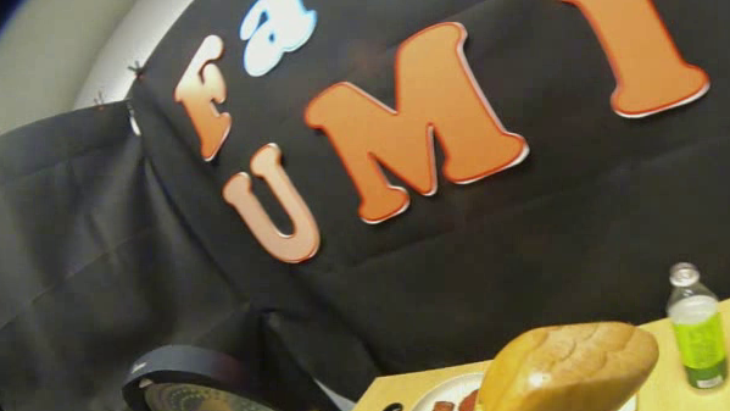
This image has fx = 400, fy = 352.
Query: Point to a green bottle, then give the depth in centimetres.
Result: x=698, y=335, 29 centimetres
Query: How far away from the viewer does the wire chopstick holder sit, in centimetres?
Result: There isn't a wire chopstick holder in this view.
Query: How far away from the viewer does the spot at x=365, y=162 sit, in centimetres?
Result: Estimated at 76 centimetres.
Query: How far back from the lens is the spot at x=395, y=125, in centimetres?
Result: Approximately 70 centimetres.
